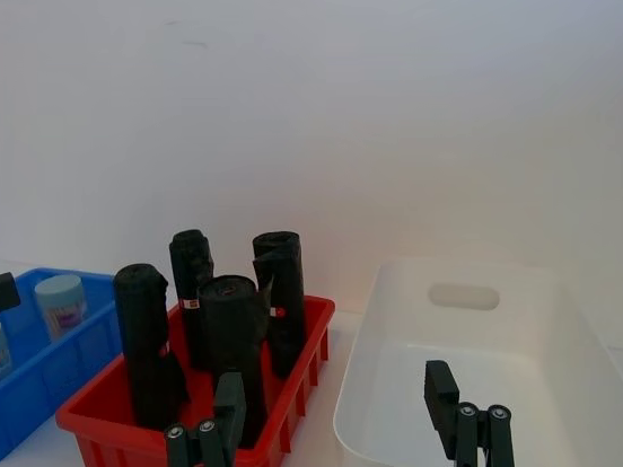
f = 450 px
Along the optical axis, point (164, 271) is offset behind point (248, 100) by 14.5 centimetres.
